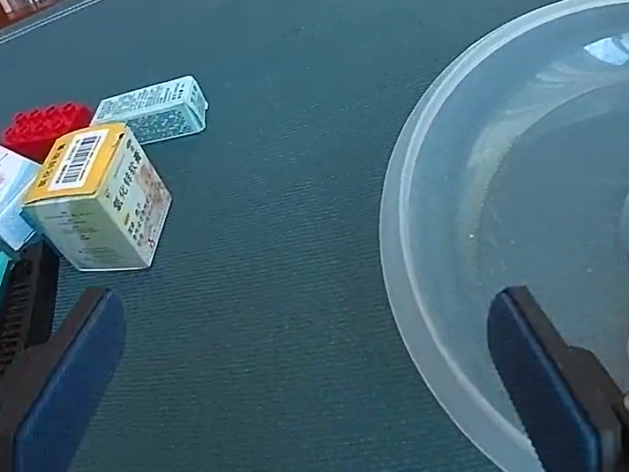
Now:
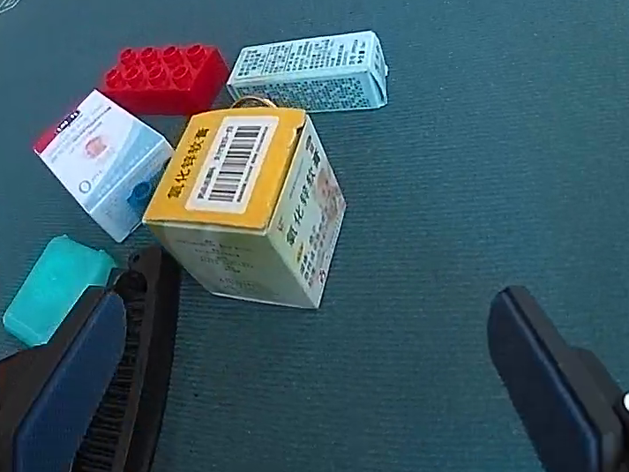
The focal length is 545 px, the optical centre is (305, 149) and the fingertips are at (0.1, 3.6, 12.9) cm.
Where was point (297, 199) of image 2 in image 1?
[121, 180]
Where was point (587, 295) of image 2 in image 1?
[331, 234]
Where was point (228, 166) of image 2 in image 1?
[75, 161]
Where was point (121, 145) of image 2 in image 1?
[14, 176]
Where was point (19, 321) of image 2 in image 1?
out of view
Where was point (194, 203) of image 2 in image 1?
[53, 186]
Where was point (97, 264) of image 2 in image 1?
out of view
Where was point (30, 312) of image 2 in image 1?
out of view
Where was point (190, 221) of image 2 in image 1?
[51, 197]
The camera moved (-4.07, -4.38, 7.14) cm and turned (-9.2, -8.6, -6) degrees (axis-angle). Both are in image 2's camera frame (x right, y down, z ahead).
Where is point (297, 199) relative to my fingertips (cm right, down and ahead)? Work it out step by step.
Same point in image 1: (121, 180)
Lens distortion: small
Without the rotation = (121, 180) rotated by (9.2, 8.6, 6) degrees = (210, 78)
Shift in y = 78 - 199 = -121 px
Pixels from centre = 78 - 149 = -71 px
Depth = (focal length * move down - pixels from centre * move ahead) / shift = (545 * (-4.38) - (-71) * 7.14) / (-121) = (-2387.1 - (-506.94)) / (-121) = -1880.16 / (-121) = 15.5 cm
Right of the camera = (x - centre x) * depth / focal length = (297 - 305) * 15.5 / 545 = -0.2 cm
Down from the camera = (y - centre y) * depth / focal length = (199 - 149) * 15.5 / 545 = 1.4 cm
Offset = (right, down, depth) - fingertips = (-0.2, 1.4, 15.5) - (0.1, 3.6, 12.9) = (-0.3, -2.2, 2.6) cm
If I closed now, would that point be between the fingertips? no
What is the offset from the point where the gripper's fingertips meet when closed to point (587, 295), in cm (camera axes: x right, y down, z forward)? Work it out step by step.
Same point in image 1: (331, 234)
Lens distortion: too large to triangulate
Depth ≈ 14.5 cm
Right of the camera ≈ 8.6 cm
Down from the camera ≈ 4.4 cm
Offset = (right, down, depth) - fingertips = (8.6, 4.4, 14.5) - (0.1, 3.6, 12.9) = (8.5, 0.8, 1.6) cm
If I closed now, would that point be between the fingertips? no
